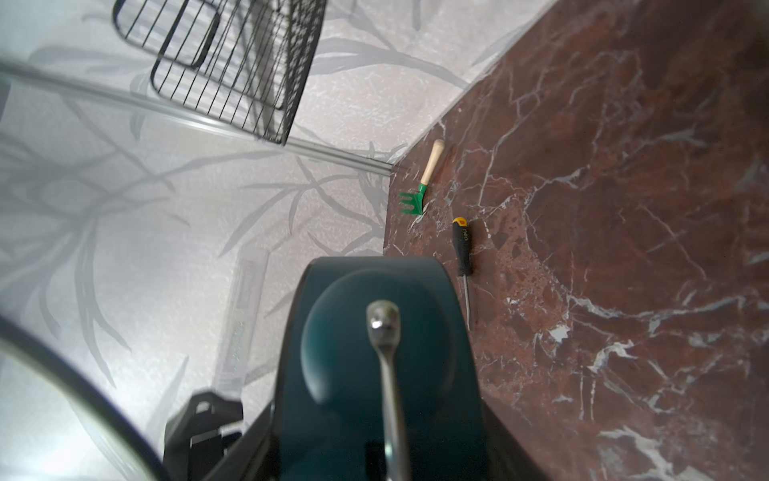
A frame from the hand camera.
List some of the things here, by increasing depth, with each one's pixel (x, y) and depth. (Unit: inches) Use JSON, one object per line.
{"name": "black yellow screwdriver", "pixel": [461, 237], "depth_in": 16.4}
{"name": "green hand rake", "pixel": [414, 200], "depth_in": 23.9}

